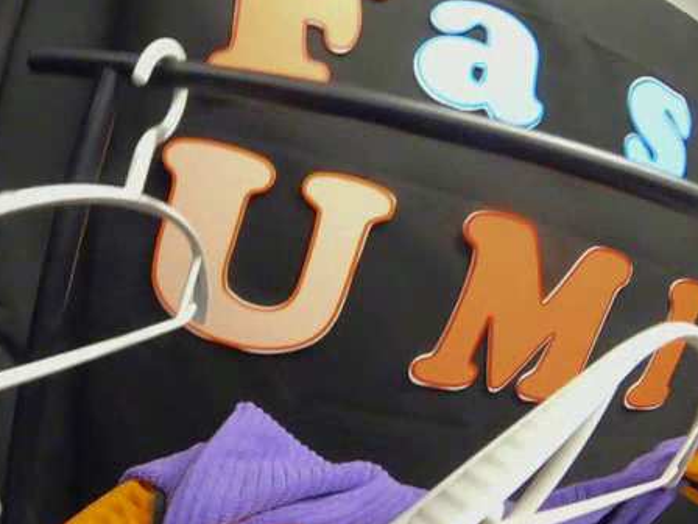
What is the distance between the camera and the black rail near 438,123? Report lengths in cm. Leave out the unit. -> 21.0
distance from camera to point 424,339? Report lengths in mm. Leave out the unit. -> 722
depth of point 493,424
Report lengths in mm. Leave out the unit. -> 765
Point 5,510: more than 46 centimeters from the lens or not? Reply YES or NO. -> NO.
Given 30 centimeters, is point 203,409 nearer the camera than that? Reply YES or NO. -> NO.
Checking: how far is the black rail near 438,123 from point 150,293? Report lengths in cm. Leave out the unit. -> 57.7
